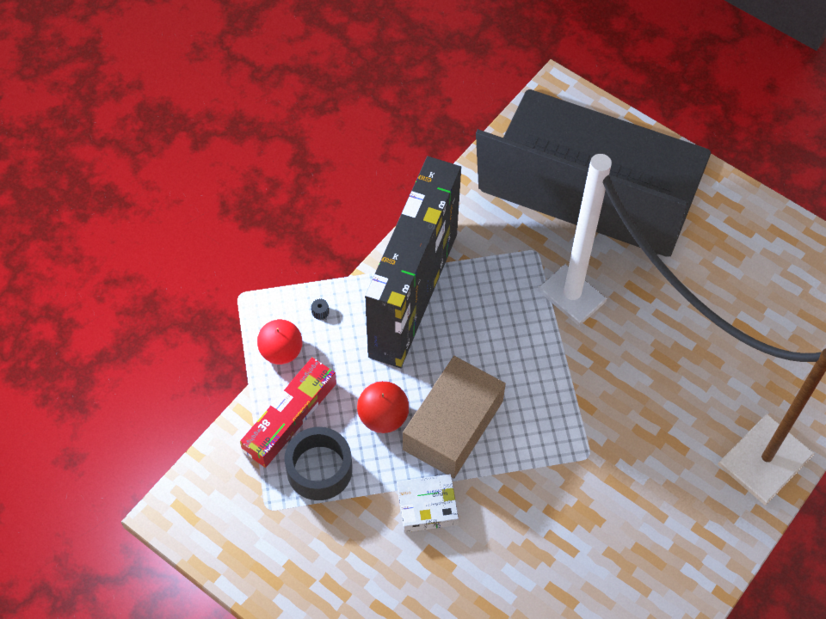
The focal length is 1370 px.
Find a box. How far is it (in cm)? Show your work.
Position in the image: (453, 416)
Opposite edges: (424, 462), (482, 370)
Span in pixels = √((482 − 424)² + (462 − 370)²) = 109 px
True span ≈ 16.6 cm
Depth = focal length × true span ÷ span in pixels = 1370 × 16.6 ÷ 109 = 208.6 cm
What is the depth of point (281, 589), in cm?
200.8
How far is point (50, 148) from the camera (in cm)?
313.9
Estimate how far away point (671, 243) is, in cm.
223.2
